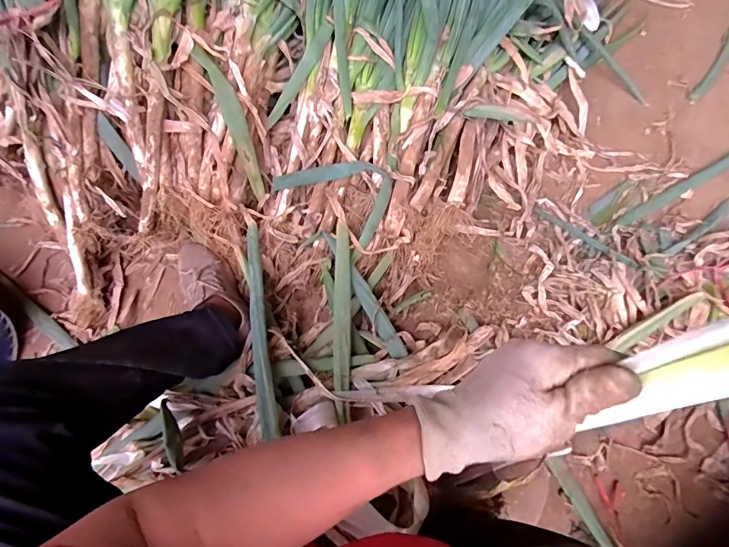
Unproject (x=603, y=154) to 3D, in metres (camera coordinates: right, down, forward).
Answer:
(0.474, -0.238, 0.883)

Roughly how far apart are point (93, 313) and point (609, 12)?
51.04 inches

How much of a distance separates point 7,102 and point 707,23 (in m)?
1.453

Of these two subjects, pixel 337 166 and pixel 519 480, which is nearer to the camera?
pixel 519 480

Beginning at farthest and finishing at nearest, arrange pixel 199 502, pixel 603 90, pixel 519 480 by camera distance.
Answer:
pixel 603 90 → pixel 519 480 → pixel 199 502

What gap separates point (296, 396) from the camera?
66.6 centimetres

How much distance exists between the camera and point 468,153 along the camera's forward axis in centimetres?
76.6

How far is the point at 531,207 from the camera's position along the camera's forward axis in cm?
81.9

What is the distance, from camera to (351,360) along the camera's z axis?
0.681 metres

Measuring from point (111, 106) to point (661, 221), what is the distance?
982 mm

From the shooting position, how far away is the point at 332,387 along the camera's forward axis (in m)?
0.669

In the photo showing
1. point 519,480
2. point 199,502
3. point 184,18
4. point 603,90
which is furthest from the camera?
point 603,90

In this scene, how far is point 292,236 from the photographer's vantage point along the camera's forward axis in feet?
2.479

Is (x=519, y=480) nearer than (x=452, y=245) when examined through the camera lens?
Yes

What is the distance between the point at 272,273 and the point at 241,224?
0.105 meters

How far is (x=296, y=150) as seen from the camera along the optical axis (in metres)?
0.749

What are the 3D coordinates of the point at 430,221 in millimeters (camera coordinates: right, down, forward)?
(112, -91, 746)

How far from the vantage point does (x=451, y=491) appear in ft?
1.952

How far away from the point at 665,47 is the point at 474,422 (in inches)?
44.14

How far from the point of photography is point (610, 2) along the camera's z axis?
1.033 m

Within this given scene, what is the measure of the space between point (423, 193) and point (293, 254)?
0.831 feet

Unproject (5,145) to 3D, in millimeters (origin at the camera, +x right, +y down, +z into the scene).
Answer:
(-654, -232, 726)

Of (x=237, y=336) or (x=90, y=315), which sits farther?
(x=90, y=315)
